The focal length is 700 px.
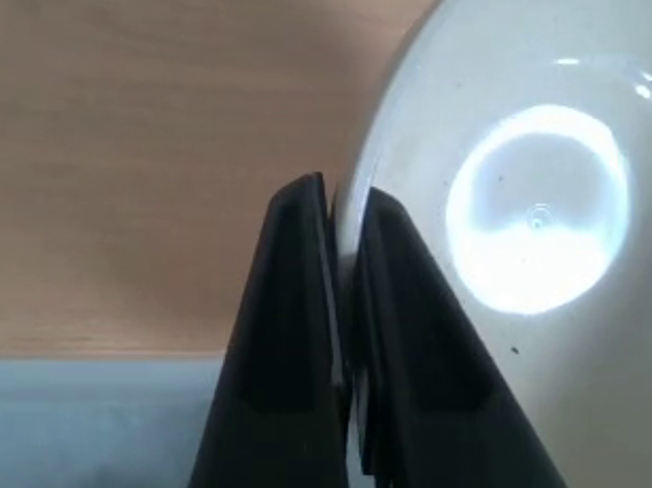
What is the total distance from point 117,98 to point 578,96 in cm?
12.1

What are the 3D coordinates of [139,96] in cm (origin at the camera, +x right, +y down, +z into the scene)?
(-5.4, -4.2, 19.3)

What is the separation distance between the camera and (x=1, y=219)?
166mm

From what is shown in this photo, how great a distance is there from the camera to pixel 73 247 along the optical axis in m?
0.172

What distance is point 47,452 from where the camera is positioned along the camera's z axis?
861 mm

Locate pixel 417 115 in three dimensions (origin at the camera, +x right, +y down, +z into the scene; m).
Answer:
(0.018, -0.027, 0.144)

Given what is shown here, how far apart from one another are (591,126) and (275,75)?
0.096 meters

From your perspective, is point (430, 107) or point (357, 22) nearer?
point (430, 107)

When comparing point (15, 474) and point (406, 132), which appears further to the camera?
point (15, 474)

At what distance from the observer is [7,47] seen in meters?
0.182

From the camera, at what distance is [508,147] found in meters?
0.168

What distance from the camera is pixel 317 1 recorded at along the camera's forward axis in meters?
0.235

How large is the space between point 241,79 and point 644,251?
0.123 m

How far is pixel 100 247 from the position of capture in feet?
0.574

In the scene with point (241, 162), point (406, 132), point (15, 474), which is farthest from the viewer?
point (15, 474)

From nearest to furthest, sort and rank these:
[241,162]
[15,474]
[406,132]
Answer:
[406,132] → [241,162] → [15,474]

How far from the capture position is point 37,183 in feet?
0.567

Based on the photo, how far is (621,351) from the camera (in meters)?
0.180

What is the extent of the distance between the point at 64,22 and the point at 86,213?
0.059m

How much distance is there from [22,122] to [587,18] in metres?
0.139

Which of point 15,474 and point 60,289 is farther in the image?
point 15,474

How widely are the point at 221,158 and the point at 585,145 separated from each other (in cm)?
9.7

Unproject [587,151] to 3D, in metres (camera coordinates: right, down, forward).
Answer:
(0.064, -0.023, 0.175)
